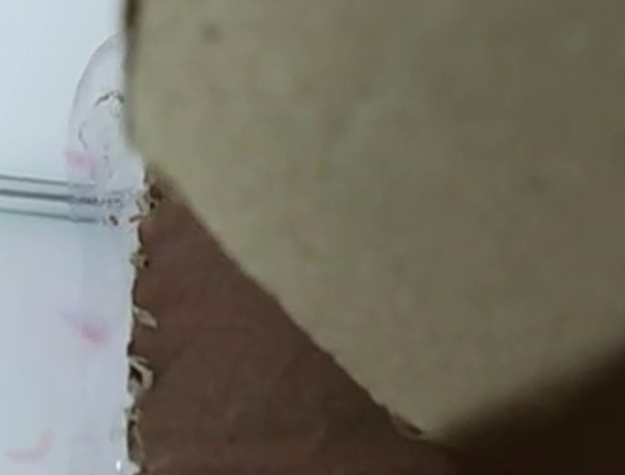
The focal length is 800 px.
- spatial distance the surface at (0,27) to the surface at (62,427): 38.2 centimetres.
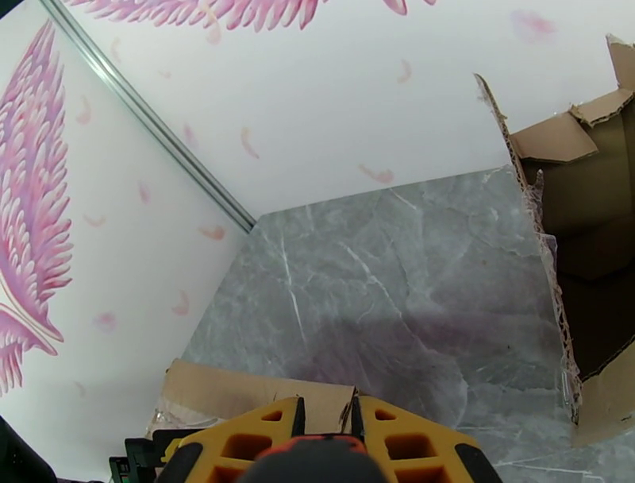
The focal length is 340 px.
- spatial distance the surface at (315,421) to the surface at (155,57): 67.6 centimetres.
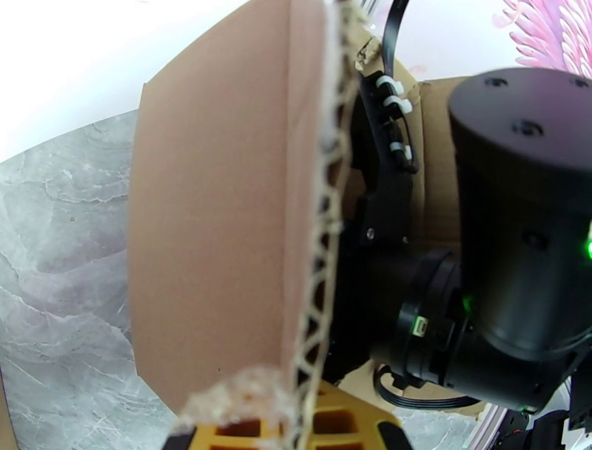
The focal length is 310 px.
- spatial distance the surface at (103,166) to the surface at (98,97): 12.2 centimetres.
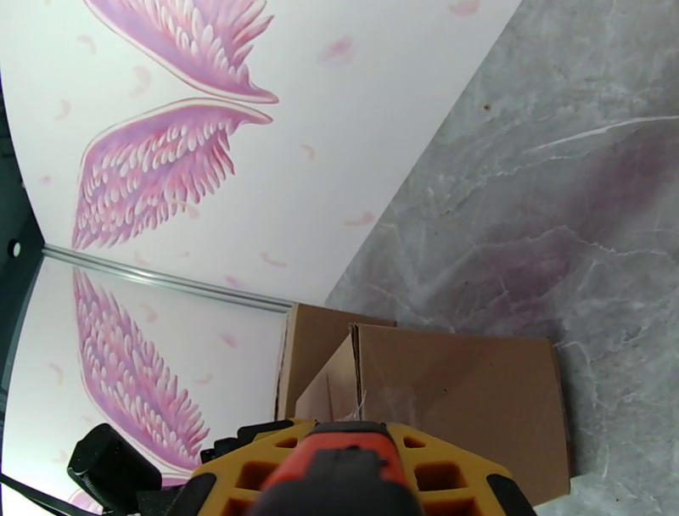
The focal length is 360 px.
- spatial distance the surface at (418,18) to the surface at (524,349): 43.5 centimetres.
